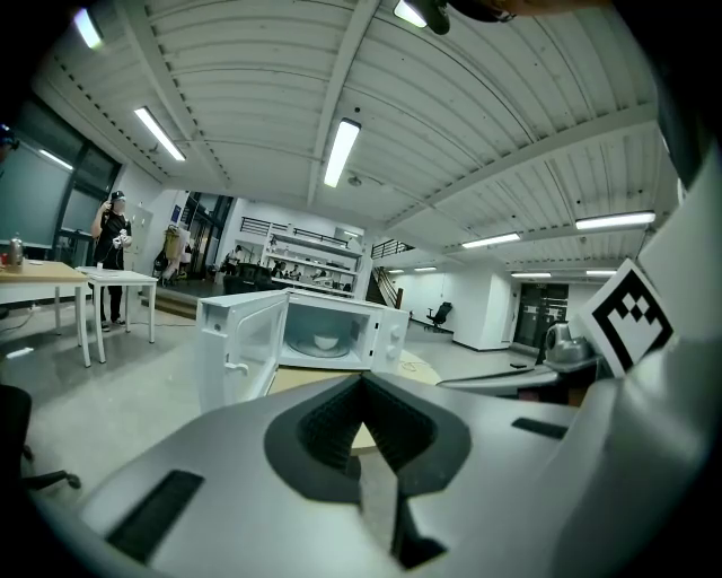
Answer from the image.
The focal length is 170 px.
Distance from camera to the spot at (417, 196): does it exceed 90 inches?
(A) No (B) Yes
B

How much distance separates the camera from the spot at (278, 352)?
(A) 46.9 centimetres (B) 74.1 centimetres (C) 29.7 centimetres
A

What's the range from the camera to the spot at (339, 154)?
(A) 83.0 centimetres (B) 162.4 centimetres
B

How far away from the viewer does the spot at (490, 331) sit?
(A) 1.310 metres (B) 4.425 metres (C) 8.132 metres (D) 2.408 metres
B

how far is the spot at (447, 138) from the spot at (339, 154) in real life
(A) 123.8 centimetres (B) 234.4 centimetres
A

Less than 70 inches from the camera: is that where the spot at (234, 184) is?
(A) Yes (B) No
B

